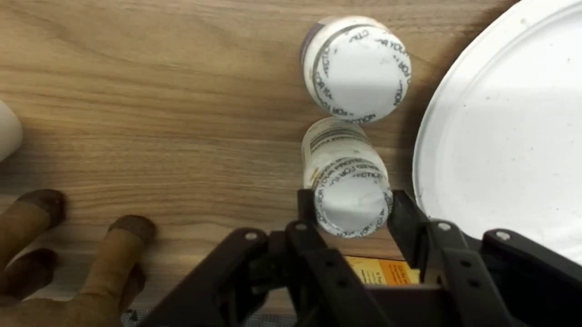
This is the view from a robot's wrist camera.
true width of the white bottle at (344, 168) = 3.8 cm
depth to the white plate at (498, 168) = 24.5 cm
